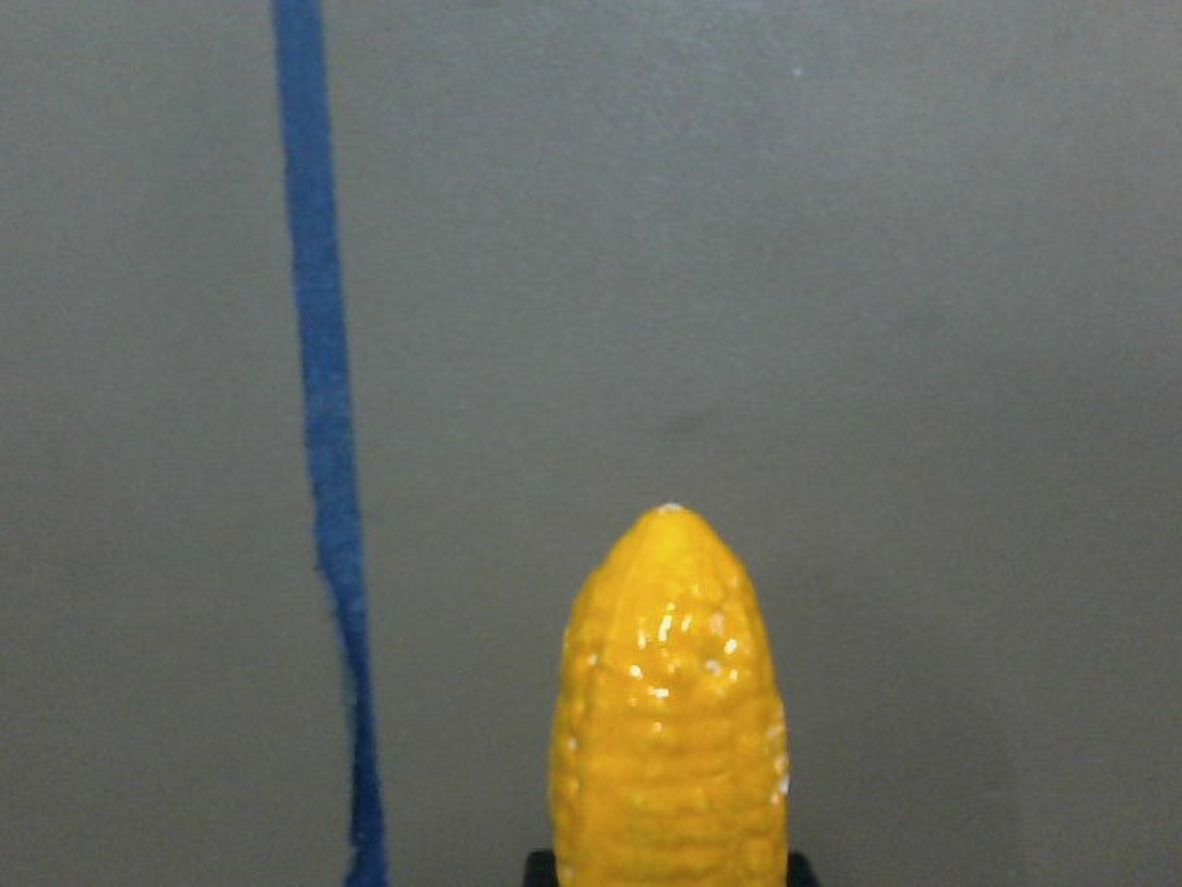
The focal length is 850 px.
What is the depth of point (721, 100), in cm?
16.2
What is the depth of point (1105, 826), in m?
0.161
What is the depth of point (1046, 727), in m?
0.161
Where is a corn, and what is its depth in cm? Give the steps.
Location: (671, 738)
Opposite edges: (560, 695), (778, 695)
Size in pixels = 778 - 560 = 218 px
Actual size ≈ 3.0 cm
Distance = focal length · actual size / size in pixels = 850 · 3.0 / 218 = 11.7 cm
